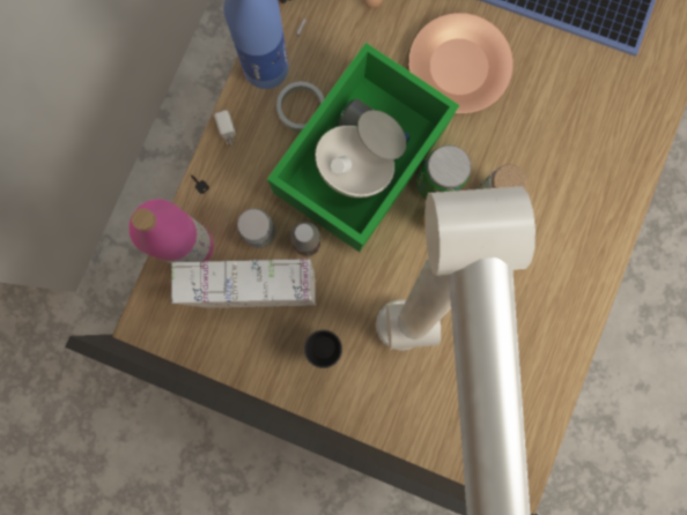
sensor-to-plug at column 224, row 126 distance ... 118.8 centimetres.
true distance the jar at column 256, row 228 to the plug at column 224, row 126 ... 22.0 centimetres.
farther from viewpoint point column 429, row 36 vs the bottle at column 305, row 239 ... Point column 429, row 36.
